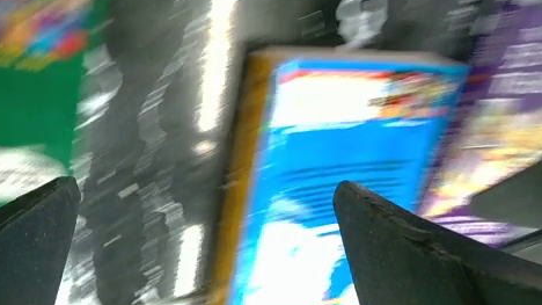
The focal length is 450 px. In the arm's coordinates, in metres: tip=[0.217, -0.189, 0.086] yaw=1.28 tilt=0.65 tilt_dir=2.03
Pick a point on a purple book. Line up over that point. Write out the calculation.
Purple book: at (518, 113)
Spot straight below the gripper: (127, 114)
Offset right in the picture ≈ 0.292 m
Offset up in the picture ≈ -0.043 m
Picture right, in the arm's axes = (cos(yaw), sin(yaw)) = (cos(1.28), sin(1.28)) = (0.287, 0.958)
Picture up, in the arm's axes = (-sin(yaw), cos(yaw)) = (-0.958, 0.287)
Move = offset right * picture right + offset up * picture up = 0.292 * (0.287, 0.958) + (-0.043) * (-0.958, 0.287) = (0.125, 0.267) m
New position = tip + move = (0.217, -0.189) + (0.125, 0.267) = (0.342, 0.078) m
Distance to move = sqrt(0.125^2 + 0.267^2) = 0.295 m
Already lined up (within 0.02 m)? 0.295 >= 0.02, so no
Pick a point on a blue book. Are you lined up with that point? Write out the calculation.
Blue book: at (330, 116)
Spot straight below the gripper: (127, 114)
Offset right in the picture ≈ 0.104 m
Offset up in the picture ≈ -0.012 m
Picture right, in the arm's axes = (cos(yaw), sin(yaw)) = (cos(1.28), sin(1.28)) = (0.287, 0.958)
Picture up, in the arm's axes = (-sin(yaw), cos(yaw)) = (-0.958, 0.287)
Move = offset right * picture right + offset up * picture up = 0.104 * (0.287, 0.958) + (-0.012) * (-0.958, 0.287) = (0.041, 0.096) m
New position = tip + move = (0.217, -0.189) + (0.041, 0.096) = (0.258, -0.093) m
Distance to move = sqrt(0.041^2 + 0.096^2) = 0.104 m
Lined up (within 0.02 m)? 0.104 >= 0.02, so no
